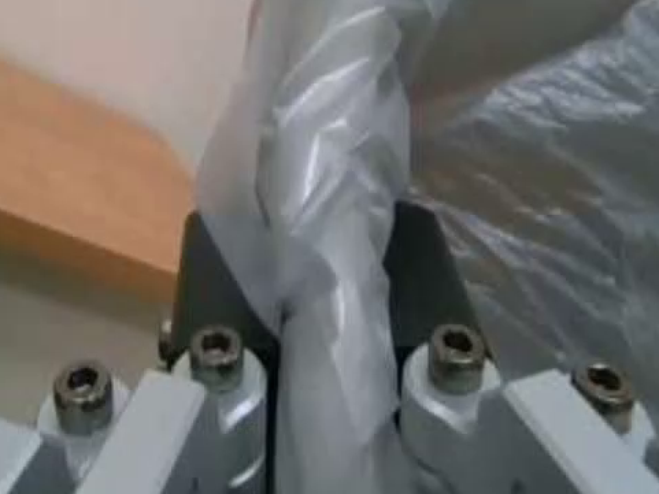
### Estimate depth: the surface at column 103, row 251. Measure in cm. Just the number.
29.8

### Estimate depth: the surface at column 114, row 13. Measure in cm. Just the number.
60.7

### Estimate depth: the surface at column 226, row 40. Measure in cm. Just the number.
66.7

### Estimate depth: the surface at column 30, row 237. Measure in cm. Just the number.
28.0

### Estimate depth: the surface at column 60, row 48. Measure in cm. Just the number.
59.3

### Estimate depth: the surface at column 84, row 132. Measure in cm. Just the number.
47.9

